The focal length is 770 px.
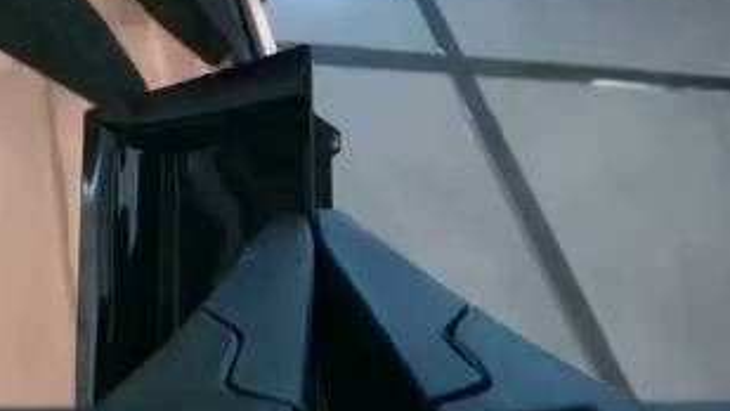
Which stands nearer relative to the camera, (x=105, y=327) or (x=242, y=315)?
(x=242, y=315)

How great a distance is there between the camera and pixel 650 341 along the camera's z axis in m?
1.859

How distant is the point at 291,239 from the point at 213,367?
0.105 feet

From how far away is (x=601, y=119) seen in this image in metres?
2.298

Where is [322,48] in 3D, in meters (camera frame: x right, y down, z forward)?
(-0.111, -0.399, 1.942)

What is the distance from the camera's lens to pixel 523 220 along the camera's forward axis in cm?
191.0

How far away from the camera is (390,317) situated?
0.077 meters

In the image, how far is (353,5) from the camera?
2.105 meters

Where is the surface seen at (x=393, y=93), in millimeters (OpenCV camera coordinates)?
(66, -285, 1968)

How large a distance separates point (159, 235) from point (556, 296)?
174.8cm

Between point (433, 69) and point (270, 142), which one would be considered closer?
point (270, 142)

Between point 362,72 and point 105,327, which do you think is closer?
point 105,327

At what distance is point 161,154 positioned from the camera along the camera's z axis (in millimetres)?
133

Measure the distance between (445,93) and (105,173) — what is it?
77.43 inches

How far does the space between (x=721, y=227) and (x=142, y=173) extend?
7.620ft

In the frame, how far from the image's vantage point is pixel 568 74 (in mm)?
2360

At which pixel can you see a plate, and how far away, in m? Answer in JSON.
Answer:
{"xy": [201, 232], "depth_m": 0.128}

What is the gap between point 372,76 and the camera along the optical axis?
196.7 centimetres
